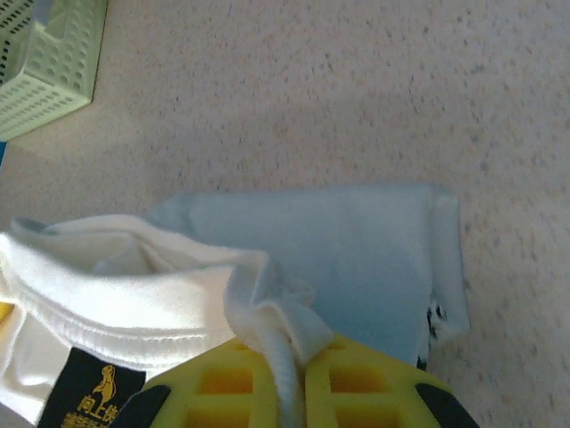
Camera-to-spot at pixel (306, 95) range? No need to be exact.
0.27m

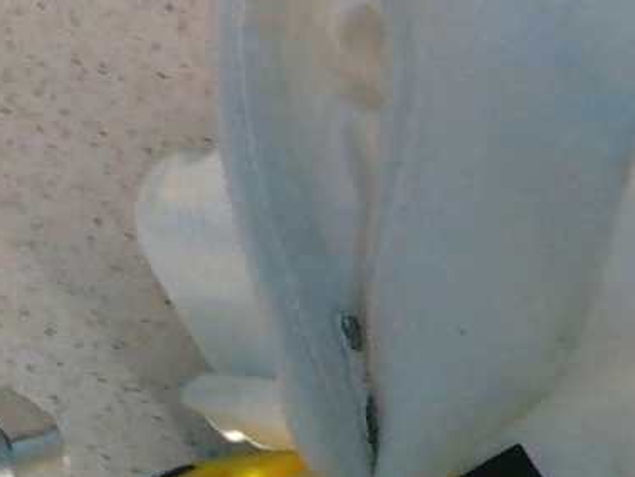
Camera-to-spot at pixel (73, 239) range? No need to be exact.
0.24m

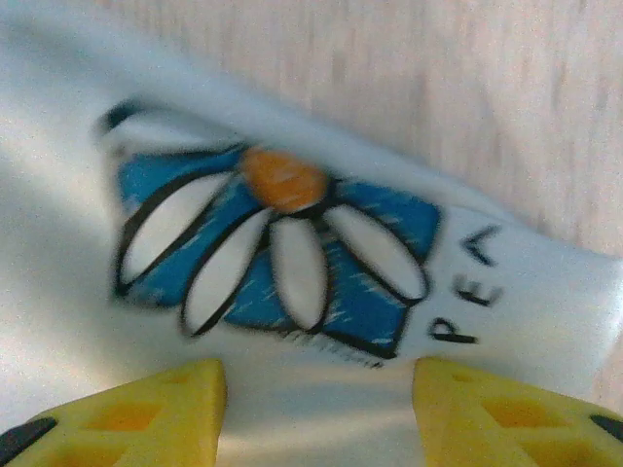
Camera-to-spot at pixel (137, 192) range? No need to be exact.
0.09m

